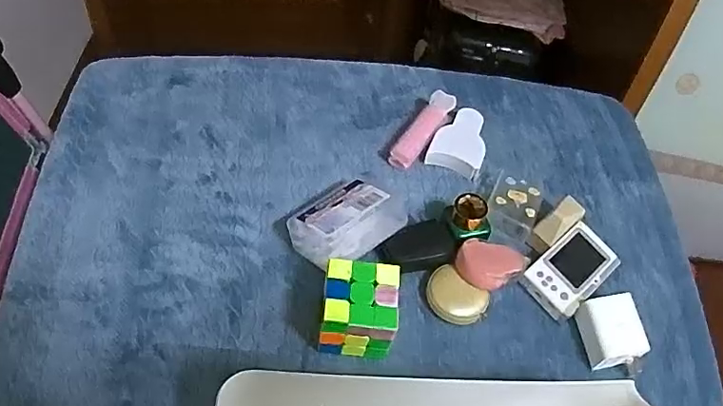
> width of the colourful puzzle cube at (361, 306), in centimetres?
5.5
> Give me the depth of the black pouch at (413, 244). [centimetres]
47.0
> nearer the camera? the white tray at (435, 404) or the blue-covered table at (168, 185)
white tray
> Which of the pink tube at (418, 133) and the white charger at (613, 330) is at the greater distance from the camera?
pink tube
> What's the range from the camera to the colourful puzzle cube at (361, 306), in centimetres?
40.7
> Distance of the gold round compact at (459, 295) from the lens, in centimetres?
45.2
